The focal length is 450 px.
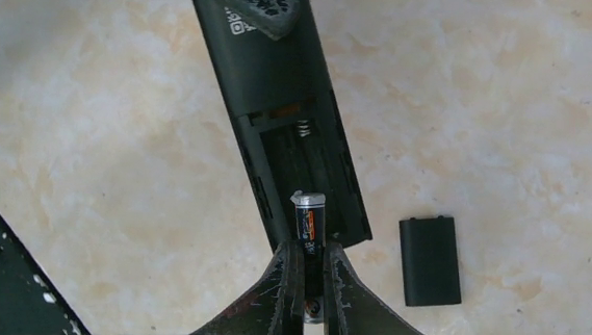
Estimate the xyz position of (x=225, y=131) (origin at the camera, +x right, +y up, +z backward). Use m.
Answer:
(-0.054, 0.027, -0.354)

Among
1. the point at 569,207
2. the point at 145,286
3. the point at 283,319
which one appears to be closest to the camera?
the point at 283,319

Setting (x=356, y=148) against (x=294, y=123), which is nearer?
(x=294, y=123)

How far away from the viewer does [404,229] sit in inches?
12.63

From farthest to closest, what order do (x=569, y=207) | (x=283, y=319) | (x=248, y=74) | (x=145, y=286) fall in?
1. (x=145, y=286)
2. (x=569, y=207)
3. (x=248, y=74)
4. (x=283, y=319)

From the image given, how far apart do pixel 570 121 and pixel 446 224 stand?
0.117 m

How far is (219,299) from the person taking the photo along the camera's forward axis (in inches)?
13.48

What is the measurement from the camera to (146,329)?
34.9 cm

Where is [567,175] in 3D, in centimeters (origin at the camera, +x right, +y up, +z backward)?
(19.5, -0.5, -31.0)

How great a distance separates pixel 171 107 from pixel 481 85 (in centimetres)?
23.8

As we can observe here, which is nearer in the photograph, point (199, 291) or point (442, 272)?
point (442, 272)

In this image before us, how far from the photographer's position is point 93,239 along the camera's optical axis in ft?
1.192

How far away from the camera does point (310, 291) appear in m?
0.136

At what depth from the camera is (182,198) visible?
355mm

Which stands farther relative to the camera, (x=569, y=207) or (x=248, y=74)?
(x=569, y=207)

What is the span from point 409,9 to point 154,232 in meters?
0.260

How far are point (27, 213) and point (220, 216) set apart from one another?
6.32 inches

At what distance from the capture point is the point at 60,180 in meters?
0.372

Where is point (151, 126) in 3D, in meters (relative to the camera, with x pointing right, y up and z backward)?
(-0.113, 0.032, -0.364)

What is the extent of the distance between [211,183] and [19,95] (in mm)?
181

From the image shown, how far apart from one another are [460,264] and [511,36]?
0.172 m

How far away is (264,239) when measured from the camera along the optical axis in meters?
0.341

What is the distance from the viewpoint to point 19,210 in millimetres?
376
